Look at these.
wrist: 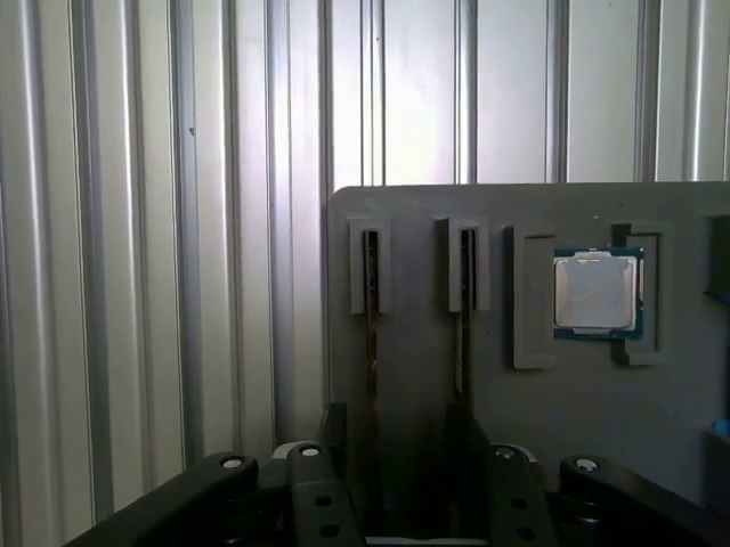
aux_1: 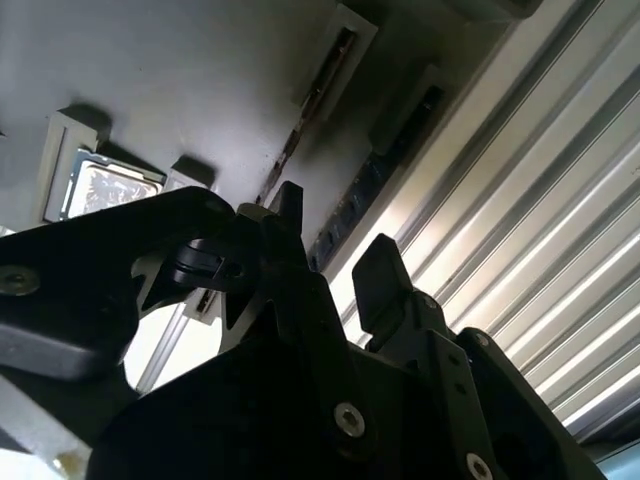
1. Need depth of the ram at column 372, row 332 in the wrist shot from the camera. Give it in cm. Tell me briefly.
Its depth is about 17.8 cm.
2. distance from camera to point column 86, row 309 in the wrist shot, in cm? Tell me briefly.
Roughly 19.0 cm.
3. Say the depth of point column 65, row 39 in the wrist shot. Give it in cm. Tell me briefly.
Depth: 18.3 cm.
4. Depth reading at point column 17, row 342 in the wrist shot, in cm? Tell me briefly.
Approximately 19.0 cm.
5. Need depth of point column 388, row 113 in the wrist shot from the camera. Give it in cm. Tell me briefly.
Roughly 18.8 cm.
